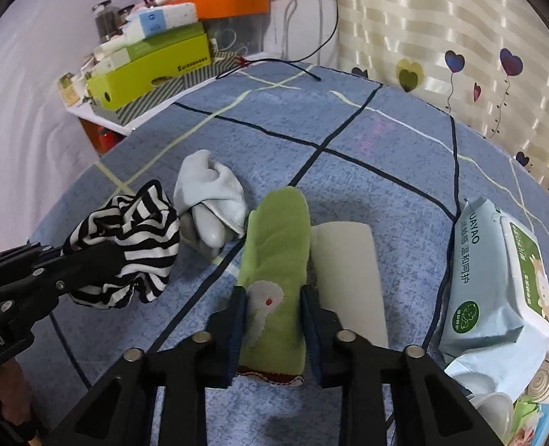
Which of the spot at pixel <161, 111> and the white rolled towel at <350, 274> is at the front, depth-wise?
white rolled towel at <350, 274>
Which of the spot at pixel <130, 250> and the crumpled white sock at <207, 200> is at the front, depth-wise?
spot at pixel <130, 250>
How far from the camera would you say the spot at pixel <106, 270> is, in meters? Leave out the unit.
0.093
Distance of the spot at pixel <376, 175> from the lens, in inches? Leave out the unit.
8.5
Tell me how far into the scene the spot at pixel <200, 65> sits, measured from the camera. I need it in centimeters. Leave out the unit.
44.9
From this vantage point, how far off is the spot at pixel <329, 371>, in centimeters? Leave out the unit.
6.3
